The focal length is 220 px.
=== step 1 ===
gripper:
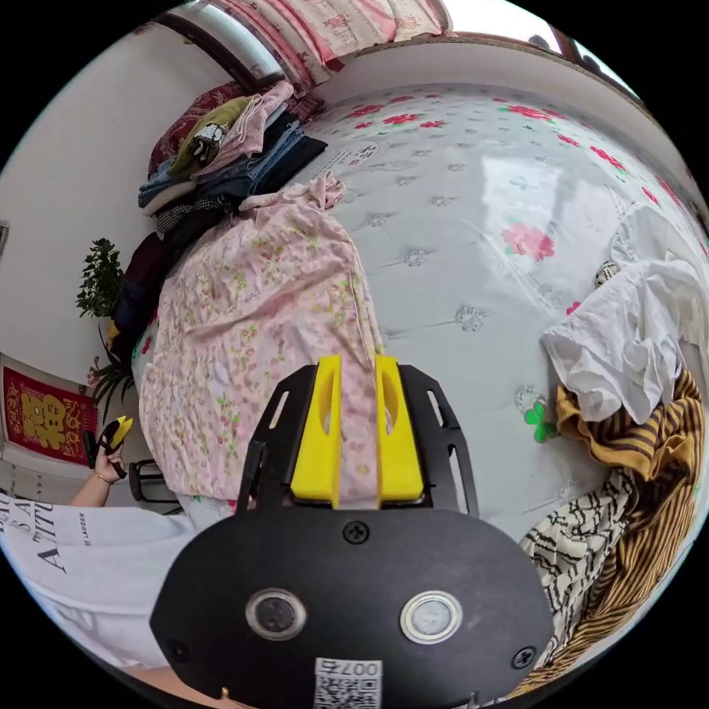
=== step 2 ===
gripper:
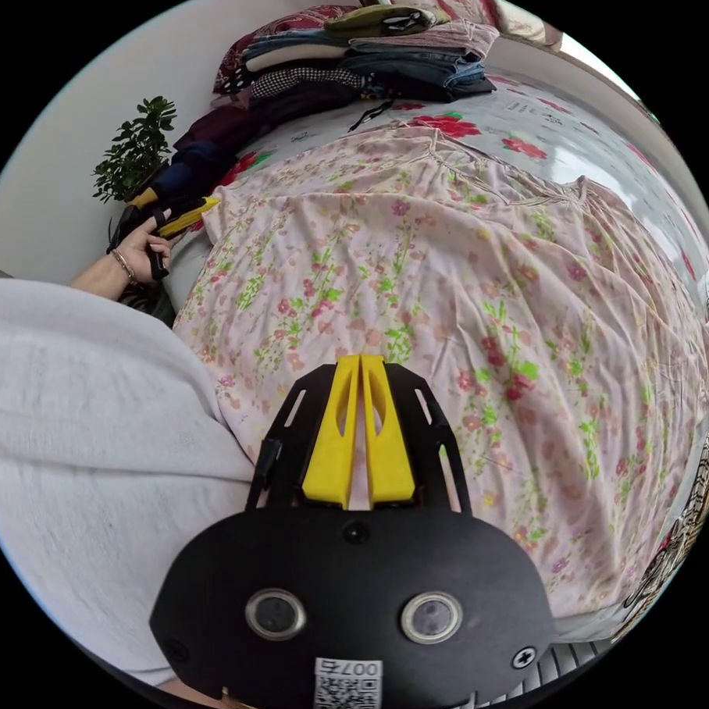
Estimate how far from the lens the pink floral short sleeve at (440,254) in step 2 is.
25.6 cm

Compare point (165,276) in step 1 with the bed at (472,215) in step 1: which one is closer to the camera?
the bed at (472,215) in step 1

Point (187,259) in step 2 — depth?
44.9 cm

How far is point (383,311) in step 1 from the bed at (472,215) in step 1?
29.8 cm

